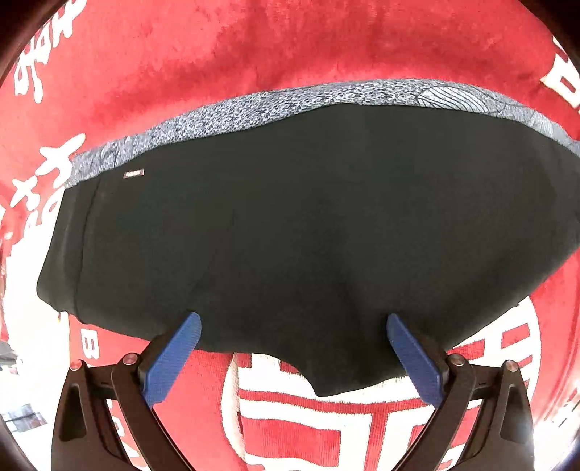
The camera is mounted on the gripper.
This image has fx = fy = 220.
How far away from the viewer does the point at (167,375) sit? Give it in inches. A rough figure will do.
approximately 3 in
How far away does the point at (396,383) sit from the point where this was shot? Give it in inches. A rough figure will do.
approximately 4 in
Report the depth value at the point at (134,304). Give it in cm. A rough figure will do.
approximately 12 cm
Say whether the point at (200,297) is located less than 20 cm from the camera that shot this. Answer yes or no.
yes
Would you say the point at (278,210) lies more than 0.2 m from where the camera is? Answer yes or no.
no
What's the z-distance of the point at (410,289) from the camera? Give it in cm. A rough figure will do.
approximately 10 cm
